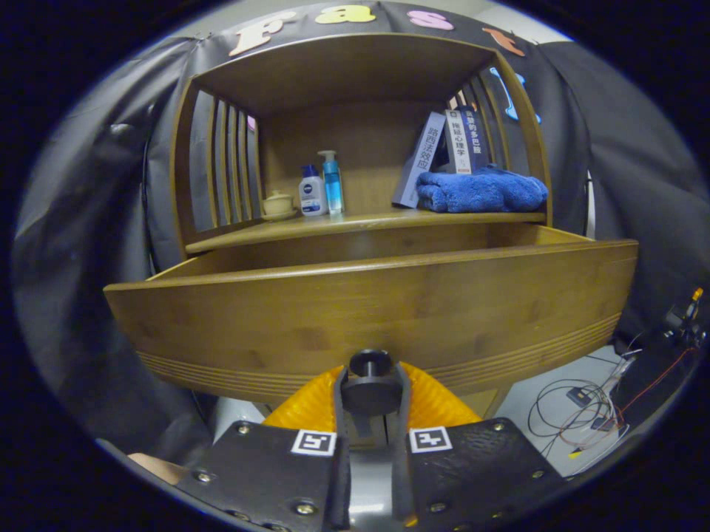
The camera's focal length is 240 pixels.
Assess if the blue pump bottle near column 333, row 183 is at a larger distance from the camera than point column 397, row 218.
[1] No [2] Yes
2
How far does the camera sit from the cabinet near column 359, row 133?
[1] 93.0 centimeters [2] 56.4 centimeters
2
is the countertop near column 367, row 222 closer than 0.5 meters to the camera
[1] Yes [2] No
1
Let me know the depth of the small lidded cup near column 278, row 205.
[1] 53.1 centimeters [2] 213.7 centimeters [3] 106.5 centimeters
1
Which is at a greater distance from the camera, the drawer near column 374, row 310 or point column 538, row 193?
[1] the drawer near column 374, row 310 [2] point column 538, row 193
2
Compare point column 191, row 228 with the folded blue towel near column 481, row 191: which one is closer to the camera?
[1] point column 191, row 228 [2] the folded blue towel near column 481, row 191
2
